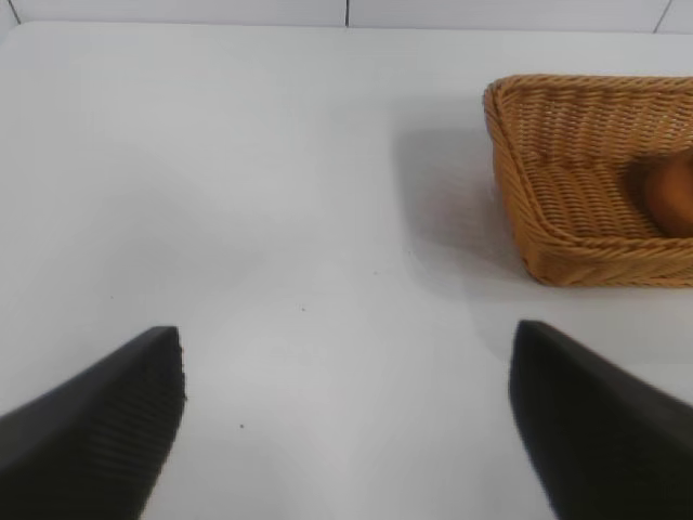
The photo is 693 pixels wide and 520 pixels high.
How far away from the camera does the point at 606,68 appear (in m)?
0.658

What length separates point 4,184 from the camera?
49.1 cm

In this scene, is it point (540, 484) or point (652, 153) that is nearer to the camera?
point (540, 484)

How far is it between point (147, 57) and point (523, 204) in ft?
1.479

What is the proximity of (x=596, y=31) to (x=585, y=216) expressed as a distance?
13.77 inches

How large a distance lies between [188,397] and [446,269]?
0.218 metres

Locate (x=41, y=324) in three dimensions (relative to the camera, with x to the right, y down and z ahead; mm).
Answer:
(-223, 57, 404)

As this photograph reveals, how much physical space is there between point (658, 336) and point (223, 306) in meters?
0.327

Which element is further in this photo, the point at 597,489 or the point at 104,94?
the point at 104,94

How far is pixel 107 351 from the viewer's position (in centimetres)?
39.2

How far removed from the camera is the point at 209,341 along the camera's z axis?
1.317 feet

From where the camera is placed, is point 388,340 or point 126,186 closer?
point 388,340

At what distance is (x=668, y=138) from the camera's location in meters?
0.514

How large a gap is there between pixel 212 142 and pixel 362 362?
272 mm

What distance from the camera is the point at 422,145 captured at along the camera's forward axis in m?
0.553

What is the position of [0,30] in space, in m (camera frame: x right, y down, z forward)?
(-0.395, -0.240, 0.632)

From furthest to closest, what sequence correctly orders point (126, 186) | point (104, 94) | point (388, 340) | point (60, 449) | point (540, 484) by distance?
point (104, 94)
point (126, 186)
point (388, 340)
point (540, 484)
point (60, 449)

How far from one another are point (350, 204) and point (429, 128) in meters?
0.137

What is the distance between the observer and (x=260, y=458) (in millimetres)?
351

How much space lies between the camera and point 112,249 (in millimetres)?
450

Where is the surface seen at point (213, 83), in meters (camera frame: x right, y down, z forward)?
(-0.149, -0.172, 0.599)

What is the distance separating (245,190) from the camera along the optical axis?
0.502 metres

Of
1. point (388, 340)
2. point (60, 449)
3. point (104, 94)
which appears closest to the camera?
point (60, 449)
